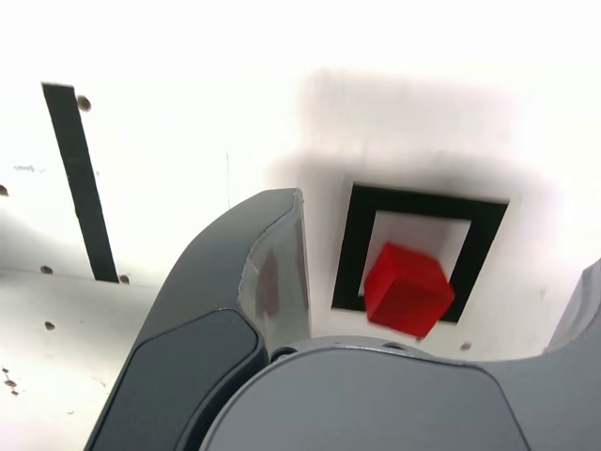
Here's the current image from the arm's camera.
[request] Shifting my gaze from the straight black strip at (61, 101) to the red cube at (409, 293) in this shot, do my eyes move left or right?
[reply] right
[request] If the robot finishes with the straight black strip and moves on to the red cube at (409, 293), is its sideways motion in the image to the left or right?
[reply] right
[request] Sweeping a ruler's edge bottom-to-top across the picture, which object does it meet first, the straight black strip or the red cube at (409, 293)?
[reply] the red cube
